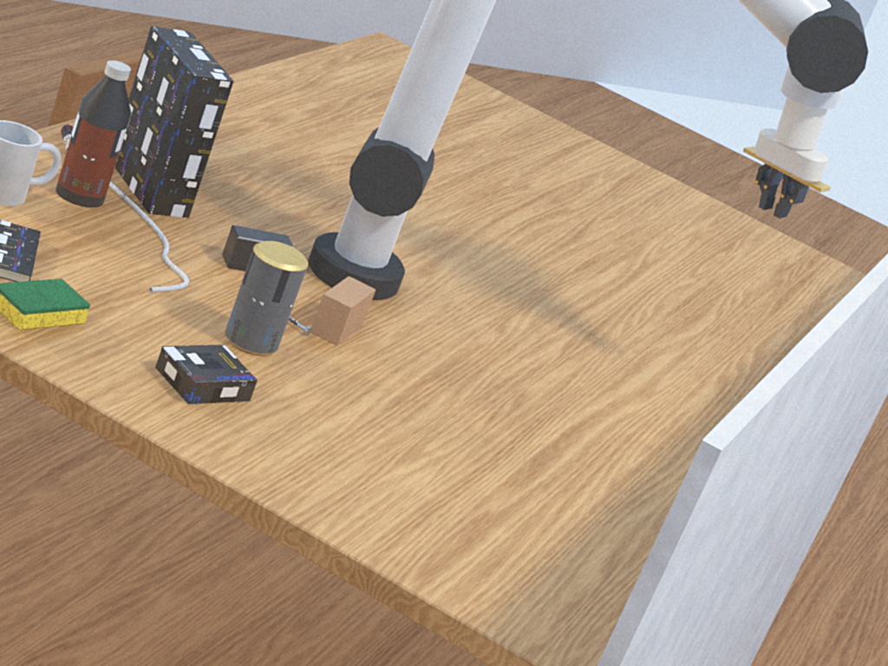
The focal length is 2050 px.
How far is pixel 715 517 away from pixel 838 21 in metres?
0.674

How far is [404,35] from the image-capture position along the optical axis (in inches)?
255.12

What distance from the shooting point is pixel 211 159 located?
2.886 metres

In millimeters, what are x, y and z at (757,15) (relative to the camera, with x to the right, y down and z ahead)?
(377, -382, 2468)

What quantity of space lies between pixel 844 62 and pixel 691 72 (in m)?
4.785

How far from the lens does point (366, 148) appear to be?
2583 millimetres

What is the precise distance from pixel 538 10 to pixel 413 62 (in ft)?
13.836

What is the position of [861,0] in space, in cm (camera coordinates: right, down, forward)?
(150.4, -119.8, 739.7)

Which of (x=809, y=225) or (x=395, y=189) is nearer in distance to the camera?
(x=395, y=189)

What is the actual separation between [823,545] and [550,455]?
2.157 metres

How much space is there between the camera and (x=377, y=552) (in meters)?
2.109

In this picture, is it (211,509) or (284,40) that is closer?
(211,509)

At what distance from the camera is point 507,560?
7.178 feet

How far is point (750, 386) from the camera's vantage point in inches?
111.90

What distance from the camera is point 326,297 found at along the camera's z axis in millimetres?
2486

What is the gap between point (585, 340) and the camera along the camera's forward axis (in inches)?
109.57

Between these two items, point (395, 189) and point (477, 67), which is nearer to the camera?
point (395, 189)

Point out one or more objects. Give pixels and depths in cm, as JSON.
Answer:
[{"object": "can", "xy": [265, 297], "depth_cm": 236.7}, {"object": "box", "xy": [205, 374], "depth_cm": 225.6}]
